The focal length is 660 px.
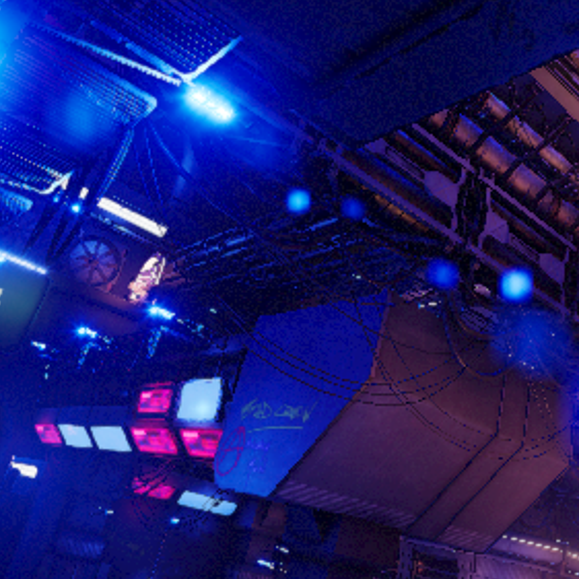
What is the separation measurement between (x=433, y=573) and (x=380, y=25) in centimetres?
4405

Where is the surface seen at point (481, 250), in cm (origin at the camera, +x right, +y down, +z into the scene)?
(519, -108, 1703)

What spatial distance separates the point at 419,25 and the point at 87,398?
40.1m

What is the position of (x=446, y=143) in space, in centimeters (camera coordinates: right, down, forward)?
(437, -406, 1742)

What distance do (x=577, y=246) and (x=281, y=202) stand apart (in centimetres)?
1071

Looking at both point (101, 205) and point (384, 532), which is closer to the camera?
point (384, 532)

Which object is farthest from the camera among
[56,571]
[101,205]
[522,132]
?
[101,205]

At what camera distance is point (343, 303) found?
21.2 meters

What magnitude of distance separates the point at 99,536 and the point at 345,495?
2776 cm

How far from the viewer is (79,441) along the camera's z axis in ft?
127

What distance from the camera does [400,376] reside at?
19432mm

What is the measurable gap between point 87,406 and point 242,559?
19338 millimetres

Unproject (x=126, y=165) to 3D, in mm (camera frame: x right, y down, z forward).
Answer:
(-14099, -11414, 61620)

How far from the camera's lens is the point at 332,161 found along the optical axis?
14.5m

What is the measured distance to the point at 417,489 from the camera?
2206 centimetres

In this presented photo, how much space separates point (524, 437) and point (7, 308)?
111ft

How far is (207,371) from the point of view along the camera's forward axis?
92.6ft

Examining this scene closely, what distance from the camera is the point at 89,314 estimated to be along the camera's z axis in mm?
47622

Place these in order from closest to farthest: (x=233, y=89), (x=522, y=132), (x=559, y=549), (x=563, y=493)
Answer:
(x=233, y=89)
(x=522, y=132)
(x=563, y=493)
(x=559, y=549)

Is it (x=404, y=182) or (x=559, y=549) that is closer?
(x=404, y=182)

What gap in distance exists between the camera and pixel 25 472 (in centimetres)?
3642

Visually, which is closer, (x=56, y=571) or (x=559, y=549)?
(x=559, y=549)

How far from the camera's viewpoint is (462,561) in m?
38.4
